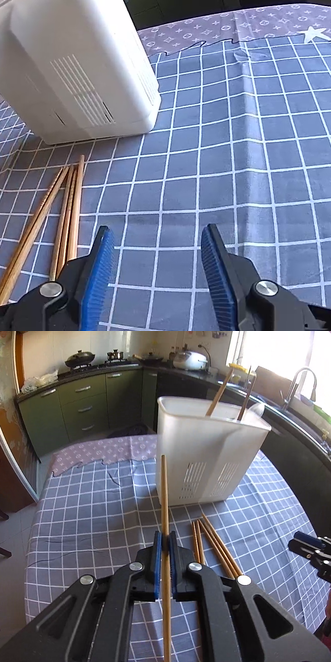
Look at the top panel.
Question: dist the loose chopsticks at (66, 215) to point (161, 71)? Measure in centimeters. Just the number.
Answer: 19

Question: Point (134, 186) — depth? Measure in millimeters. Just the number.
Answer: 225

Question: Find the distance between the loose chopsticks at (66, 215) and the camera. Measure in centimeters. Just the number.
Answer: 22

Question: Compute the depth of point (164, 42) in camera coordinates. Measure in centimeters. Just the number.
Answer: 36

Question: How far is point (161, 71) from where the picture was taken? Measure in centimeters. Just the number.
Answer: 31

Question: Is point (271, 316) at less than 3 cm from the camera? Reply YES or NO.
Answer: NO.

